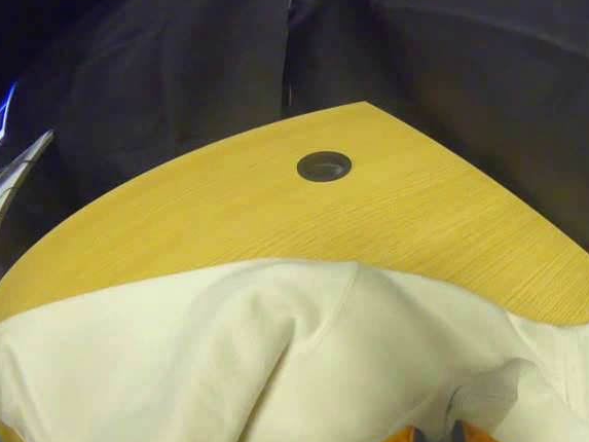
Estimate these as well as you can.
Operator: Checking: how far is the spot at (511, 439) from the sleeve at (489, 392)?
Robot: about 32 millimetres
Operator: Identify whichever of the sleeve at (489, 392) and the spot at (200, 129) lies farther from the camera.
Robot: the spot at (200, 129)
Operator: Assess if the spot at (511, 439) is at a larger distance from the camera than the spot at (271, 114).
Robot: no
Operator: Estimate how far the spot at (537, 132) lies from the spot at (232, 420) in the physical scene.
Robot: about 348 millimetres
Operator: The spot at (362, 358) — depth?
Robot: about 173 millimetres
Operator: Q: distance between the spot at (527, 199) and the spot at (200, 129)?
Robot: about 590 millimetres
